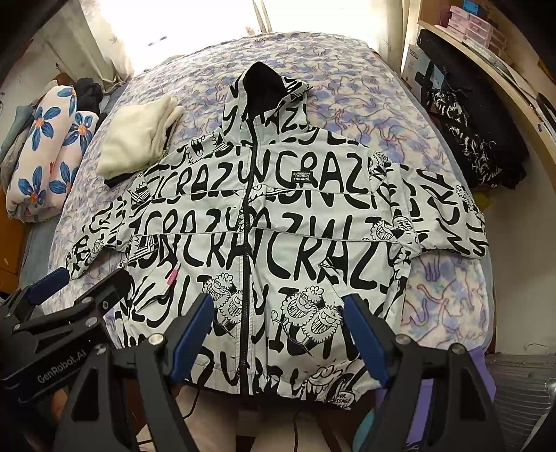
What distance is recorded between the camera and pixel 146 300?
14.34 inches

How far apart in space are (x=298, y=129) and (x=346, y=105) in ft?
0.625

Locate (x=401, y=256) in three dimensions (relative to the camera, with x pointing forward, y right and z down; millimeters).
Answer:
(325, 212, 31)

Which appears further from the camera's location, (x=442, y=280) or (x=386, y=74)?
(x=386, y=74)

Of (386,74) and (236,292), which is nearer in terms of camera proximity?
(236,292)

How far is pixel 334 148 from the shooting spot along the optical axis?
1.509 feet

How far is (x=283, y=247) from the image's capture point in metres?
0.395

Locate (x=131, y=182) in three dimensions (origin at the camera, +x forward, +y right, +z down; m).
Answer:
(0.540, -0.472, -0.182)

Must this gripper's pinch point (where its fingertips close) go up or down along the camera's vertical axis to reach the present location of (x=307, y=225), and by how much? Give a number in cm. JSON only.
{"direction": "up", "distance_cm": 6.1}

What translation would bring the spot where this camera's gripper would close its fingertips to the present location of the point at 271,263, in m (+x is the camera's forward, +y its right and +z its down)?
(0.257, -0.015, 0.008)

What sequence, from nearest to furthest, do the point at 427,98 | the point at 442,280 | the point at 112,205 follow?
the point at 442,280 → the point at 112,205 → the point at 427,98

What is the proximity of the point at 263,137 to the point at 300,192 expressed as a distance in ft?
0.612

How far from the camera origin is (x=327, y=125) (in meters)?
0.494

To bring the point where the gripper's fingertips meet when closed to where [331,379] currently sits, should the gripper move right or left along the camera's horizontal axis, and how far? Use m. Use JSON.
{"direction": "right", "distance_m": 0.081}

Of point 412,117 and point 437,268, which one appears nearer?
point 437,268

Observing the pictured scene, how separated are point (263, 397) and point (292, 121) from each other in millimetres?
613

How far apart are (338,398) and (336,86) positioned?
804 millimetres

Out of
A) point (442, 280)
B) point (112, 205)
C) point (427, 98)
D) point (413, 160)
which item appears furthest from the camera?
point (427, 98)

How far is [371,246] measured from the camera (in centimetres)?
35.8

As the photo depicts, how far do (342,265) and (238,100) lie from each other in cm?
52.1

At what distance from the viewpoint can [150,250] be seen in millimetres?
431

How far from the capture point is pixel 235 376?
0.294 meters

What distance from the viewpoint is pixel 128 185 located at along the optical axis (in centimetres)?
53.6

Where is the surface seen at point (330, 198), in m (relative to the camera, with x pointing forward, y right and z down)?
(0.420, 0.106, -0.082)

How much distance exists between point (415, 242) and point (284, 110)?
0.472m

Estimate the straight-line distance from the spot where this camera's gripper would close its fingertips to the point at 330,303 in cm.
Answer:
22.7

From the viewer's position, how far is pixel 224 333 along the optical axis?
1.054ft
